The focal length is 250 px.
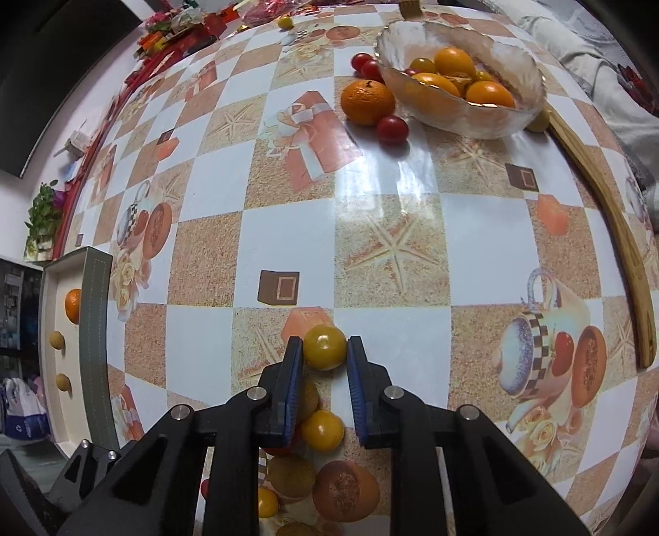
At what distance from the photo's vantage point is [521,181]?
12.0 cm

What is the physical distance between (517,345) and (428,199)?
0.10 m

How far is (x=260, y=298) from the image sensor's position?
14.8 centimetres

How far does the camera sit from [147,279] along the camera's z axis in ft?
0.58

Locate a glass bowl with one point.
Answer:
[511,120]

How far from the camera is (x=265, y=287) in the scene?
5.83 inches

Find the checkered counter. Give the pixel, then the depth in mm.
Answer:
[288, 198], 156 mm

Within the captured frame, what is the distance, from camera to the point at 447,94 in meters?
0.09

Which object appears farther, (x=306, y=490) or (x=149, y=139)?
(x=149, y=139)

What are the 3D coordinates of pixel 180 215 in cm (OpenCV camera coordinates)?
(-11.7, -5.5, 18.0)

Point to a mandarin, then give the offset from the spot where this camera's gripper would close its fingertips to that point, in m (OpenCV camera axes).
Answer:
(367, 102), offset (0.027, -0.150, 0.001)

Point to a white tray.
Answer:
[47,351]

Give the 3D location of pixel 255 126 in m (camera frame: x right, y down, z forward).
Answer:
(-0.057, -0.130, 0.179)

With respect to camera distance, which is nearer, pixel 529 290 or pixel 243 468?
pixel 243 468

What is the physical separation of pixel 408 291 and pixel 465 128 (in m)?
0.10

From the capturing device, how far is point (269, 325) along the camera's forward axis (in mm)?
143

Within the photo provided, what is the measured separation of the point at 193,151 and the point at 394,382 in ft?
0.81

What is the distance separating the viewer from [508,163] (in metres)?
0.12

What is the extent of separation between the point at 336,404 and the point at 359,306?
55mm

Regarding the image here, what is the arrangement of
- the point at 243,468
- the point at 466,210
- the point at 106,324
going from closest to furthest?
the point at 243,468, the point at 466,210, the point at 106,324

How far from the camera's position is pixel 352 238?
14.0 centimetres
